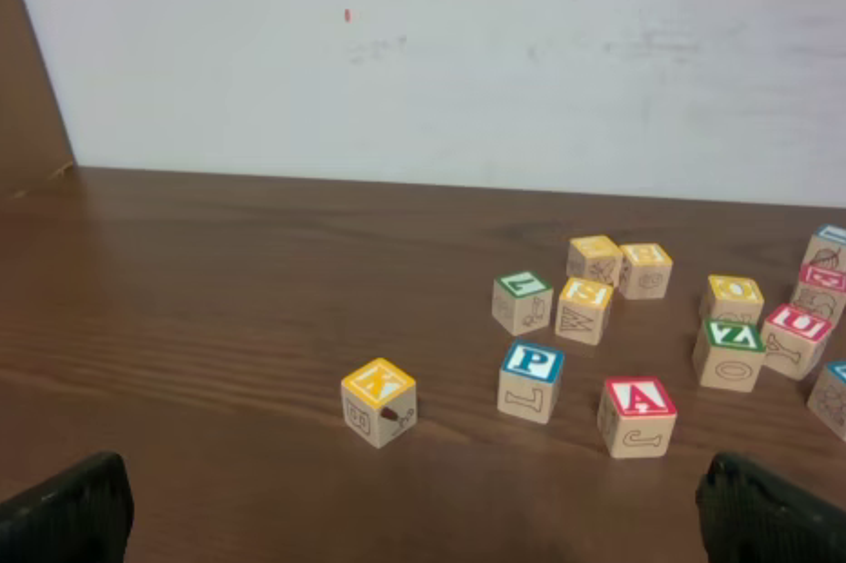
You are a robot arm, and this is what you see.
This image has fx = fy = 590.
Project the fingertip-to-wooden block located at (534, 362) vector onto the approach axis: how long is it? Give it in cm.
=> 20.6 centimeters
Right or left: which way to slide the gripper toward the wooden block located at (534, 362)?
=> right
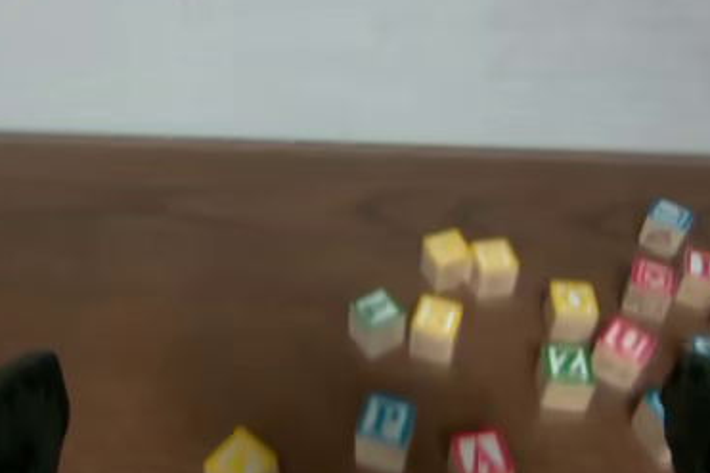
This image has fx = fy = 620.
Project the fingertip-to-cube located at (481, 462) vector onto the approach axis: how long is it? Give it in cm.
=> 16.9 centimeters
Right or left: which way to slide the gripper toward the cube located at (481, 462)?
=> right
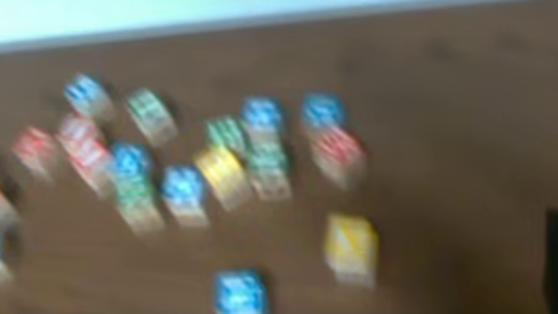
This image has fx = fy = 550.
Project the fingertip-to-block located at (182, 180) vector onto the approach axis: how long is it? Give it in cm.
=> 33.2 centimeters
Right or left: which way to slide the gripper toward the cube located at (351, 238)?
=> right
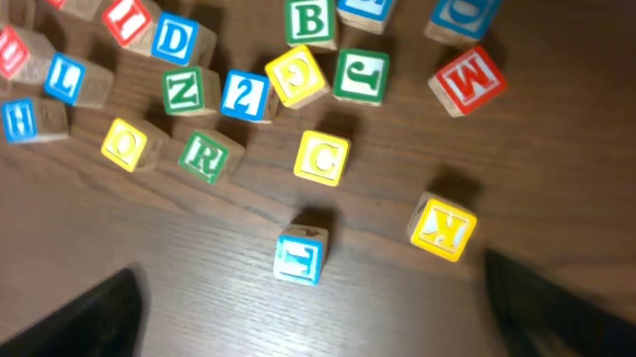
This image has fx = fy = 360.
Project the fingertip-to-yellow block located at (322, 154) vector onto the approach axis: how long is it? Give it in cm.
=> 13.3 centimeters
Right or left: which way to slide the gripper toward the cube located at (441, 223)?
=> right
